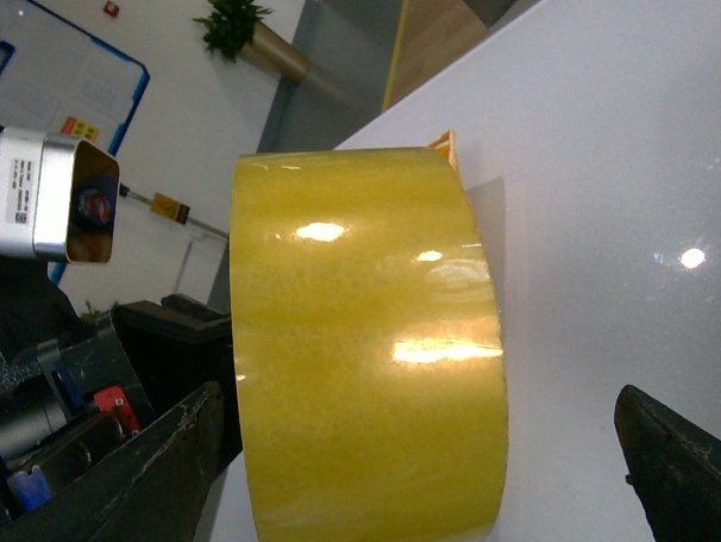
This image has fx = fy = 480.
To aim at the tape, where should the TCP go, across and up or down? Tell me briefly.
Before approaching the tape, the arm must first move 0.010 m left and 0.019 m up.

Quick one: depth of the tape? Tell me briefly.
From where the picture was taken, the tape is about 0.086 m away.

